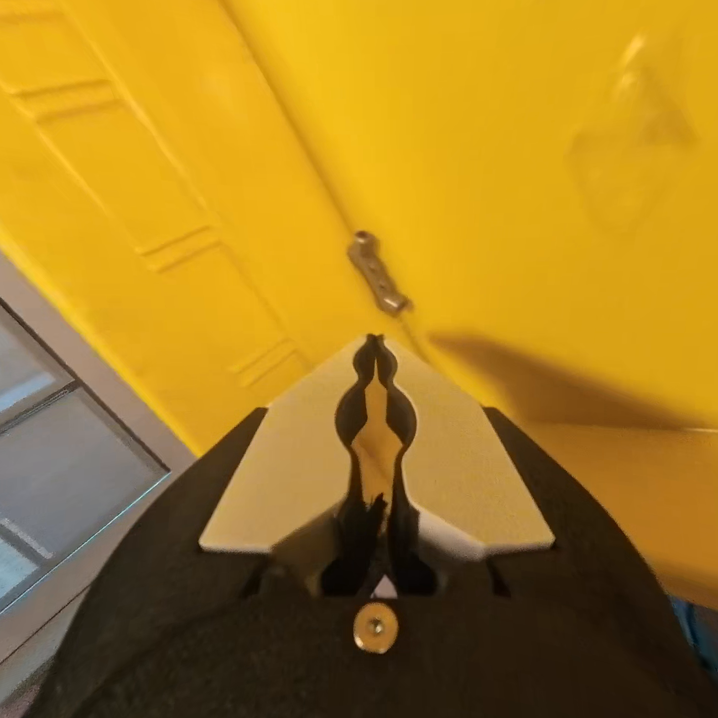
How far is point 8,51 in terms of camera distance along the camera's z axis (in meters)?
0.109

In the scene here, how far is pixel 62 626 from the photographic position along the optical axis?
72.75 inches

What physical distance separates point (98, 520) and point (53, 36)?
262.2 cm

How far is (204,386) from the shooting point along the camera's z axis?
0.431 ft

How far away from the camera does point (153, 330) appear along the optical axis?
0.408ft

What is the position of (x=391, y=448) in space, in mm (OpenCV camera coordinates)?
(16, 42, 165)

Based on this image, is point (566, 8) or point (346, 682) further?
point (566, 8)

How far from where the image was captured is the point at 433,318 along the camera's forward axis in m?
0.160

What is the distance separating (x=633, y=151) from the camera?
0.280ft

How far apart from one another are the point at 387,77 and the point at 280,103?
5.1cm

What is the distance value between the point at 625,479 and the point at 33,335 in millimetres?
2637

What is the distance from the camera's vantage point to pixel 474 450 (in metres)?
0.081

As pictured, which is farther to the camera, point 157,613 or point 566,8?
point 566,8

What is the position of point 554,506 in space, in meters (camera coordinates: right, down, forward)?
(0.038, 0.029, 0.068)

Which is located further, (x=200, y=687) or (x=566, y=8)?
(x=566, y=8)

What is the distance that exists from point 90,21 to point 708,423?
222mm

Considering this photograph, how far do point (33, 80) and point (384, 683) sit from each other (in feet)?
0.536

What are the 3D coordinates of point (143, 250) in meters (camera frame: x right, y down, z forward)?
(-0.068, -0.033, 0.124)

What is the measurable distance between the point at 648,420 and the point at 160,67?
0.200 m

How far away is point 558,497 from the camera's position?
6.9 centimetres

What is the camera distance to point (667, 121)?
7.9 centimetres
